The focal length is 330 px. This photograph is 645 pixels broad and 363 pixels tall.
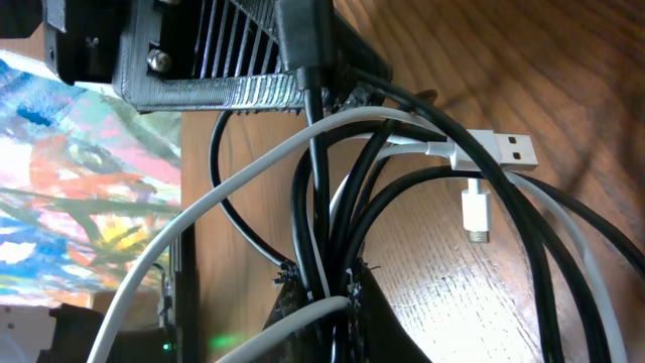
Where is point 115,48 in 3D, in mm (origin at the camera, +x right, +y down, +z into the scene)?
(-76, -49, 121)

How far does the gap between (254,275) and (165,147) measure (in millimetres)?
702

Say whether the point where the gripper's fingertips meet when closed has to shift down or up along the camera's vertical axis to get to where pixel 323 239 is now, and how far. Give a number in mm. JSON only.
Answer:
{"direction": "up", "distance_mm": 19}

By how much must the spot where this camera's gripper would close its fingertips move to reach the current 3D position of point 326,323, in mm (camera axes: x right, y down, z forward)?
(2, -4, -25)

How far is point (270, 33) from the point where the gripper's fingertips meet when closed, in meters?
0.083

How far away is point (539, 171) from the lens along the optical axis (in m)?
0.147

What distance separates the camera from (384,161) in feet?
0.723

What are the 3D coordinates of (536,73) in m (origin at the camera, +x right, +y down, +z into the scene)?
(0.104, -0.051, 0.156)

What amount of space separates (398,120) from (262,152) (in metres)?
0.291

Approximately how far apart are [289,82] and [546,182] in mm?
122

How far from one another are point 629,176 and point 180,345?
17.91 inches

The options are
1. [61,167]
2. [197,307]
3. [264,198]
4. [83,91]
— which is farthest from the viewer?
[61,167]

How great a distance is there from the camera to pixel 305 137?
85 mm

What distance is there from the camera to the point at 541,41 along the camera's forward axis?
15.7cm

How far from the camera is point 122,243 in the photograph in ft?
3.932

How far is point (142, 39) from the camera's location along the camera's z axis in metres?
0.114

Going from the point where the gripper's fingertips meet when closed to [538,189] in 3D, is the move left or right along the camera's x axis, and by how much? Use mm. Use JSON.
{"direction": "right", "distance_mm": 79}

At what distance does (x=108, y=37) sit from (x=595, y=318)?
0.615 ft

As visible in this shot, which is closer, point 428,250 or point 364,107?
point 364,107

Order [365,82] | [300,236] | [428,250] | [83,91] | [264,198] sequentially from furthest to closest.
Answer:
1. [83,91]
2. [264,198]
3. [428,250]
4. [365,82]
5. [300,236]

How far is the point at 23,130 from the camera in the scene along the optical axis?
758 millimetres

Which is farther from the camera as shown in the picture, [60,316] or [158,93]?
[60,316]

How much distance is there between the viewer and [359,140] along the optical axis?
0.820ft

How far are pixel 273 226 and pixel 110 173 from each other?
81.7cm

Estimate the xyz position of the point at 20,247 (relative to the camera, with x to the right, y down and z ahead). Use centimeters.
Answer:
(-98.7, 22.3, 107.0)

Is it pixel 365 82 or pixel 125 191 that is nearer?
pixel 365 82

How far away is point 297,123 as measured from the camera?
1.076ft
